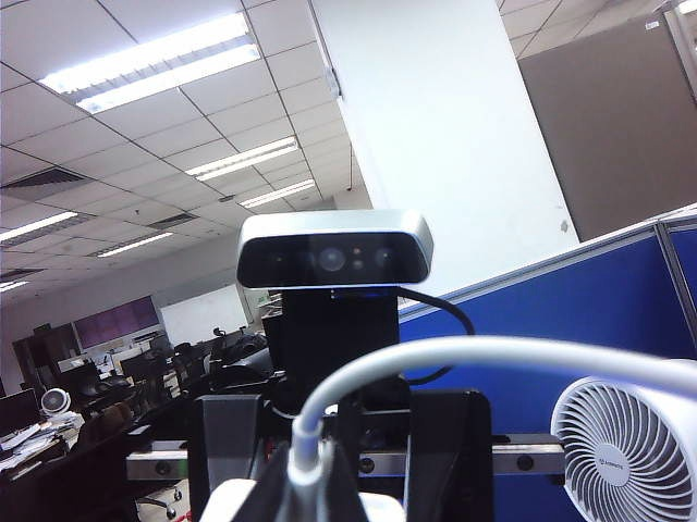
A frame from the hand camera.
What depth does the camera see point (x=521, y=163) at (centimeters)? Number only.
193.1

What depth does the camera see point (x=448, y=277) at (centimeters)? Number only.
190.0

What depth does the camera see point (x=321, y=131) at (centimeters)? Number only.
467.8

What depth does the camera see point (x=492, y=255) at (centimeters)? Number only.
189.9

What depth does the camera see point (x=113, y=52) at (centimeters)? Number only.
279.1

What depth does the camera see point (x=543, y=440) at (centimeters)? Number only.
20.0

